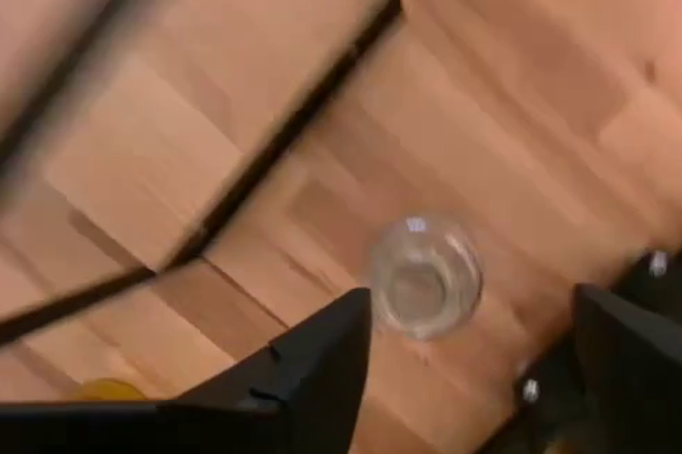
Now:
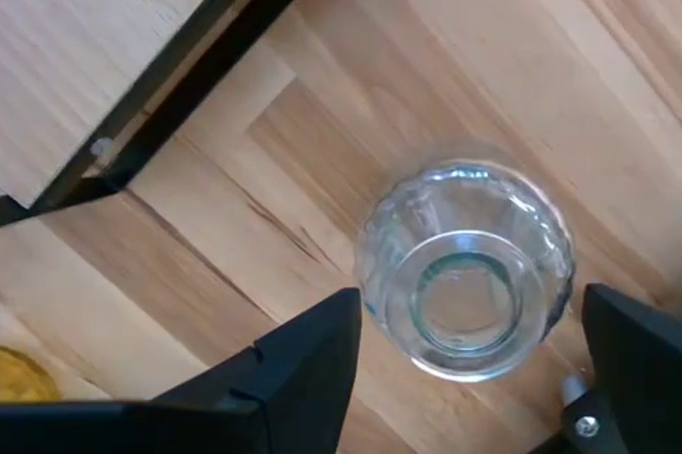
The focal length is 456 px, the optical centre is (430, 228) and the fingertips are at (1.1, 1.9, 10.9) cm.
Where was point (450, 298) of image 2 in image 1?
[412, 293]
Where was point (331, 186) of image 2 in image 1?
[340, 243]
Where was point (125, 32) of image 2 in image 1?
[213, 160]
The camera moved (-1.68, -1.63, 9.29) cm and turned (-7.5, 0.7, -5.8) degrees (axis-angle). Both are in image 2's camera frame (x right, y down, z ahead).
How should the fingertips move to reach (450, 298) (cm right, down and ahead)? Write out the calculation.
Same point in image 1: (412, 293)
Lens distortion: small
Without the rotation = (412, 293) rotated by (7.5, -0.7, 5.8) degrees = (403, 231)
Disparity in y = 231 − 298 = -67 px
Pixels from centre = 231 − 228 = 3 px
Depth = (focal length × move down − pixels from centre × move ahead) / disparity = (456 × (-1.63) − 3 × 9.29) / (-67) = (-743.28 − 27.87) / (-67) = -771.15 / (-67) = 11.5 cm
Right of the camera = (x − centre x) × depth / focal length = (450 − 430) × 11.5 / 456 = 0.5 cm
Down from the camera = (y − centre y) × depth / focal length = (298 − 228) × 11.5 / 456 = 1.8 cm
From the fingertips = (right, down, depth) − fingertips = (0.5, 1.8, 11.5) − (1.1, 1.9, 10.9) = (-0.6, -0.1, 0.6) cm
Would the fingertips close on that exact spot? maybe
